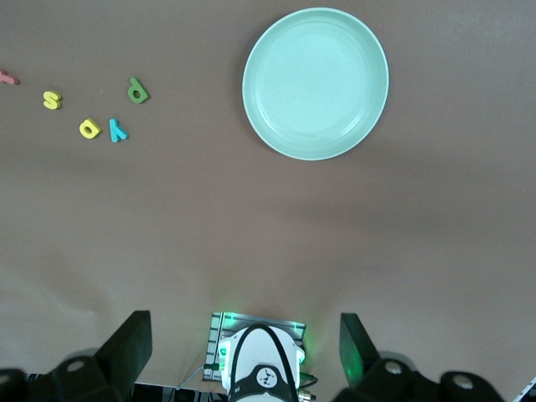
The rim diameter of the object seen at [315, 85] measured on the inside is 187 millimeters.
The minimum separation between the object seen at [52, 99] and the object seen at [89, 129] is 35 millimeters.
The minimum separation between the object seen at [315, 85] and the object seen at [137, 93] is 137 millimeters.
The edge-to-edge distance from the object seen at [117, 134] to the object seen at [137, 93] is 41 millimeters.
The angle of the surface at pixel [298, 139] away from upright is 75°.
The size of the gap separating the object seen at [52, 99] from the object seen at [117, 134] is 69 millimeters.
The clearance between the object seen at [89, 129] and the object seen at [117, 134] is 13 millimeters.
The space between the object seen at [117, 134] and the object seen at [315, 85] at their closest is 184 millimeters.
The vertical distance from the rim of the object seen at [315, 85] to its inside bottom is 17 millimeters.
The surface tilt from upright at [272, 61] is 76°.
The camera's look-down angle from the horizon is 63°.
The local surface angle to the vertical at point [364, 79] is 78°.
